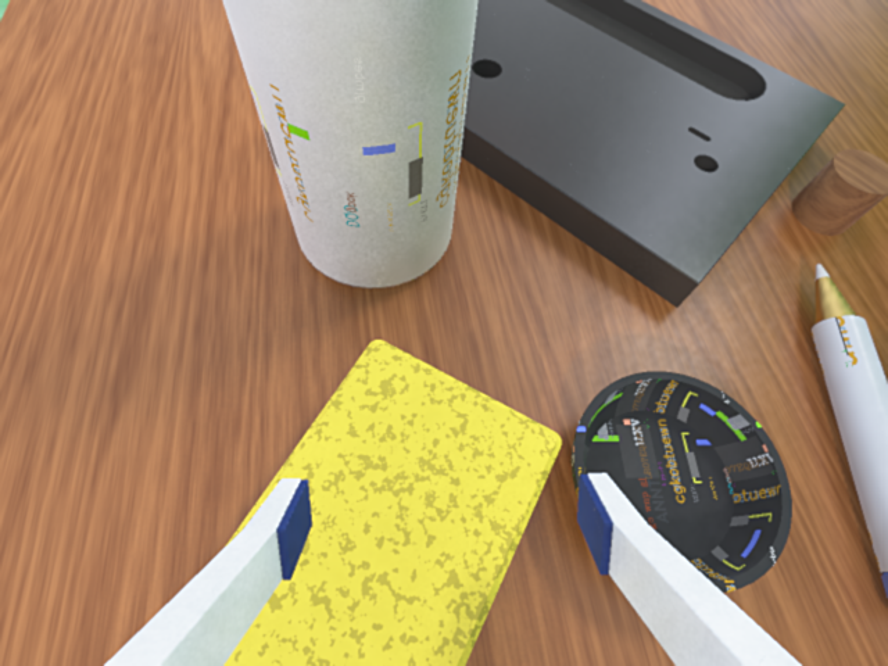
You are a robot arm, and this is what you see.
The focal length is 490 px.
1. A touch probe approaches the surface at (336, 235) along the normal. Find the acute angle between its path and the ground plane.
0 degrees
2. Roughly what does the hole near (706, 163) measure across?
0.4 inches
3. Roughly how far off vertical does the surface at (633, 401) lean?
28 degrees
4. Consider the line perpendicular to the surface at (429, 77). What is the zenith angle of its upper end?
90 degrees
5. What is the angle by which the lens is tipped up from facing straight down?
28 degrees
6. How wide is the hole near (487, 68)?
0.6 inches
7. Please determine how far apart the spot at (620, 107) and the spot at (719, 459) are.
6.6 inches
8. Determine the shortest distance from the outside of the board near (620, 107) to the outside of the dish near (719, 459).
1.7 inches
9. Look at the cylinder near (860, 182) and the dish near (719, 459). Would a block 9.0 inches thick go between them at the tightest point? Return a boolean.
false
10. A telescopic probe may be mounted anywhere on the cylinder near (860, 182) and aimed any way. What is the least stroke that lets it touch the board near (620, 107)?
0.4 inches
